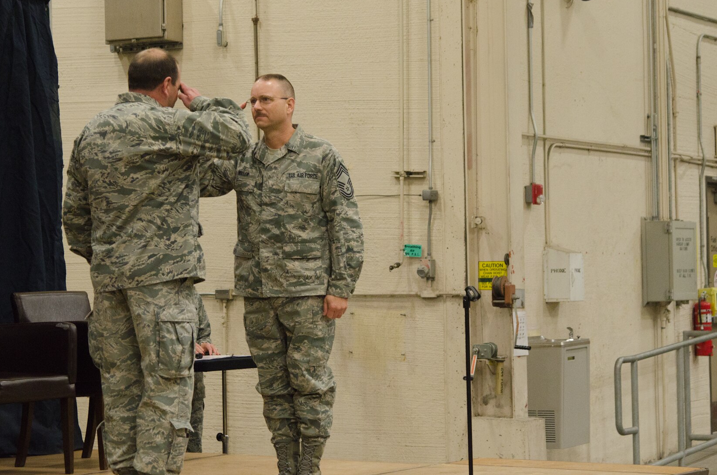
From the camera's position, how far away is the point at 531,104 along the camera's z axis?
13369 mm

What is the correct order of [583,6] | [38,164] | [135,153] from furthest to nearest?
[583,6]
[38,164]
[135,153]

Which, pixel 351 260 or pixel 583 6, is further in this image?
pixel 583 6

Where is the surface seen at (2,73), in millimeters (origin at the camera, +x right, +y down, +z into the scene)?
(-1845, -852, 11299)

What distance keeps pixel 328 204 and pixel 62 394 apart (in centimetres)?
218

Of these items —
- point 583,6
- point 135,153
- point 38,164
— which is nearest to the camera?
point 135,153

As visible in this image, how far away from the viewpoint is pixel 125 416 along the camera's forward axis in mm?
6602

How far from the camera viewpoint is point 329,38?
12.8 m

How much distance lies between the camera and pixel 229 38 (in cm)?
1319

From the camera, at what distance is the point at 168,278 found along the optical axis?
657 centimetres

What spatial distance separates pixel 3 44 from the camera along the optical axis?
11.3 m

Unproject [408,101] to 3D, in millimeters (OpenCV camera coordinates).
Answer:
(283, -775, 12463)

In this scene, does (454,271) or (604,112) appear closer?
(454,271)

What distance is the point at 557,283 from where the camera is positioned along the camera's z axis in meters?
13.5

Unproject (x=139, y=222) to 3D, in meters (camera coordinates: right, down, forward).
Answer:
(-0.67, -0.05, 6.64)

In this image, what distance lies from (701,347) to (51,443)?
22.1 ft

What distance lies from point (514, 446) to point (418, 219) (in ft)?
4.61

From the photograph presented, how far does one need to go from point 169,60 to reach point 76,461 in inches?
151

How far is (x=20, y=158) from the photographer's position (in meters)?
11.3

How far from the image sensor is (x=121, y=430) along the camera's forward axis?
6575 millimetres

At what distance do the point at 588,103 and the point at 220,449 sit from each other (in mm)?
3456

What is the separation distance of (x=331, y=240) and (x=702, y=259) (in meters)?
9.62

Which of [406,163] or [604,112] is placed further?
[604,112]
